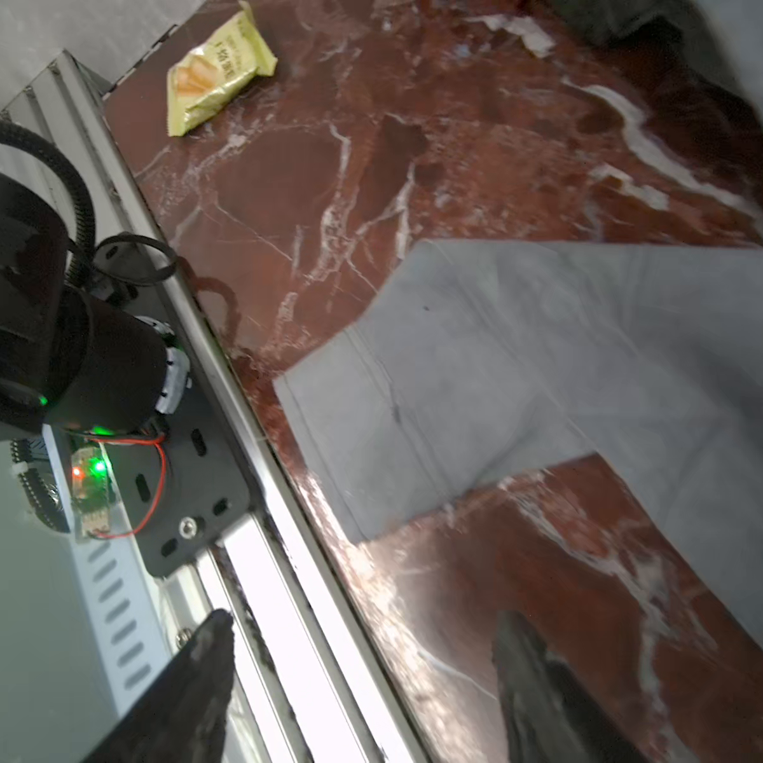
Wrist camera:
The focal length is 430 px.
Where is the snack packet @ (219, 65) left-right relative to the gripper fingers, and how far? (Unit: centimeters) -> 8.8 cm left
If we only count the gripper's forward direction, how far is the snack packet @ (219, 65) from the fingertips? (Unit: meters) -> 0.284 m
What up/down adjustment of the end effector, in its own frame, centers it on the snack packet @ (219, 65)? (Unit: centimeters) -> 13.7 cm up
